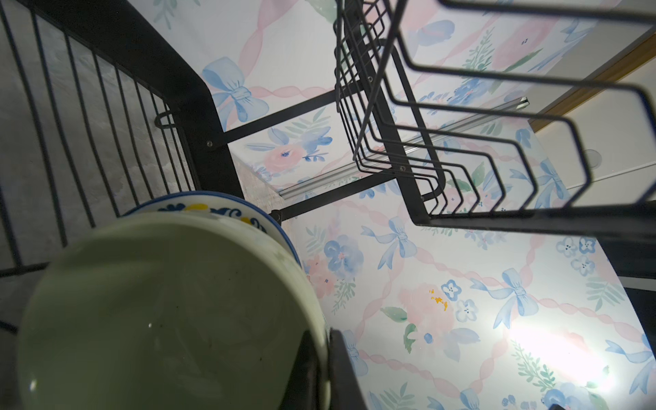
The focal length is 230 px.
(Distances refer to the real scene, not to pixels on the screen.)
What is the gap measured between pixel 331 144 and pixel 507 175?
632 millimetres

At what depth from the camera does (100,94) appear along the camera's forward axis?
182 mm

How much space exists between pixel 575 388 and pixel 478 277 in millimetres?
374

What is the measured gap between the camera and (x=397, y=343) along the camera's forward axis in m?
0.740

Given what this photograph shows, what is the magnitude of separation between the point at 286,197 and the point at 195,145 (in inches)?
23.08

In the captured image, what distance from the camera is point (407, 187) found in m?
0.228

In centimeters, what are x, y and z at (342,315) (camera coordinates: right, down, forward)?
(6.5, 33.6, 77.1)

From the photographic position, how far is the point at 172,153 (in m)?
0.249

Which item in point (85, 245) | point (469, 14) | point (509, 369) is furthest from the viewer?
point (509, 369)

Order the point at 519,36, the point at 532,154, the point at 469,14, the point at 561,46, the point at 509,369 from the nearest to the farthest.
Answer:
the point at 469,14
the point at 519,36
the point at 561,46
the point at 509,369
the point at 532,154

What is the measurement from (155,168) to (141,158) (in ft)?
0.049

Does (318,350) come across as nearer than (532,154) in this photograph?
Yes

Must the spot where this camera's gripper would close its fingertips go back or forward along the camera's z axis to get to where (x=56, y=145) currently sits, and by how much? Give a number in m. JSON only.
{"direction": "forward", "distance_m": 0.046}

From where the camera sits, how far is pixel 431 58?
0.469 meters

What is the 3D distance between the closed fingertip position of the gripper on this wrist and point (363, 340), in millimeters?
758

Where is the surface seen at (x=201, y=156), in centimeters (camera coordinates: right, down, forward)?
(-12.7, -5.0, 23.8)

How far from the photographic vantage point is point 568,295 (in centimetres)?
70.5

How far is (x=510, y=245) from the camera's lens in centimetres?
74.9

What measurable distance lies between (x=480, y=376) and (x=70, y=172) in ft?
3.232

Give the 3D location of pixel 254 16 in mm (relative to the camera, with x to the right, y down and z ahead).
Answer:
(-80, -208, 265)

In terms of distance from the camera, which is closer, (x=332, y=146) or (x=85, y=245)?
(x=85, y=245)

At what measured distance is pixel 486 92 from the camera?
70.0 centimetres

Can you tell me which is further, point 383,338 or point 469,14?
point 383,338

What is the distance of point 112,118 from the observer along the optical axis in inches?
7.28

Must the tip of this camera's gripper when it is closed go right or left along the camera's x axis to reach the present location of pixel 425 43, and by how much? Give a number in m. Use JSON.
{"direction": "right", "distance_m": 0.189}

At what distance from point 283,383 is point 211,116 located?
23.3 cm

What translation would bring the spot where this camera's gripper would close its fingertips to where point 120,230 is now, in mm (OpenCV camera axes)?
(-68, -44, -19)
